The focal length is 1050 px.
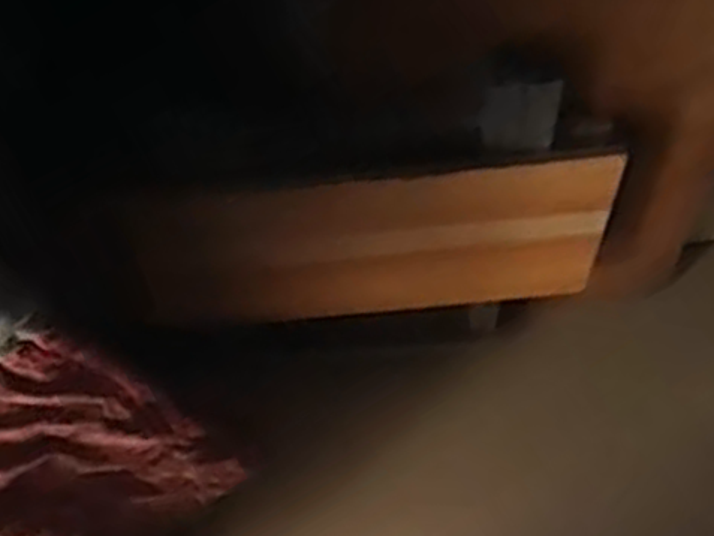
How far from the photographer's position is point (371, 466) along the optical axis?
1.51 meters

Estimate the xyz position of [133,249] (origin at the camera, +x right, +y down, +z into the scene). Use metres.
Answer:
(-0.268, -0.023, 1.247)

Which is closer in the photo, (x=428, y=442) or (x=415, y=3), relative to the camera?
(x=415, y=3)

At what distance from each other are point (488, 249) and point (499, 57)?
0.29m

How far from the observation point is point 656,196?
1431mm

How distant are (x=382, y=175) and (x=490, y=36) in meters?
0.21

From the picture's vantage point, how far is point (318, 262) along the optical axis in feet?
4.34

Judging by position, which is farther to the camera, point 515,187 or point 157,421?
point 515,187

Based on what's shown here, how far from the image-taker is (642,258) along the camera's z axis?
156.9 cm

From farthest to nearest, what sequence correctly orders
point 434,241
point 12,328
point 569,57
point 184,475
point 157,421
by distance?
point 434,241 > point 569,57 > point 184,475 > point 157,421 > point 12,328

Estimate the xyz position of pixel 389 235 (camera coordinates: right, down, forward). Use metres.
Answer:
(0.041, -0.040, 1.308)

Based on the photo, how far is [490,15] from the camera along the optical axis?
1109mm

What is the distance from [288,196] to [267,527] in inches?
20.44

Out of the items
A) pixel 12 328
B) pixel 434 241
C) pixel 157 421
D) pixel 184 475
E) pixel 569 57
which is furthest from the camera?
pixel 434 241

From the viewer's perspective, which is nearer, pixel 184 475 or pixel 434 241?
pixel 184 475

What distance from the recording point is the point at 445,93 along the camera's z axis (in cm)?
117.2

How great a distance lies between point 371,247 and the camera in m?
1.32

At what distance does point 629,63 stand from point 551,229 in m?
0.24

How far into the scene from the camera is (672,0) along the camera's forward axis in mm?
1124

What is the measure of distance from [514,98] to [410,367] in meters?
0.52

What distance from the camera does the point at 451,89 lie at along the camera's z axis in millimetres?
1168

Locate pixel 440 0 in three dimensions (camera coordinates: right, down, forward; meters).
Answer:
(0.087, -0.277, 1.093)

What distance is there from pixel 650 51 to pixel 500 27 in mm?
182
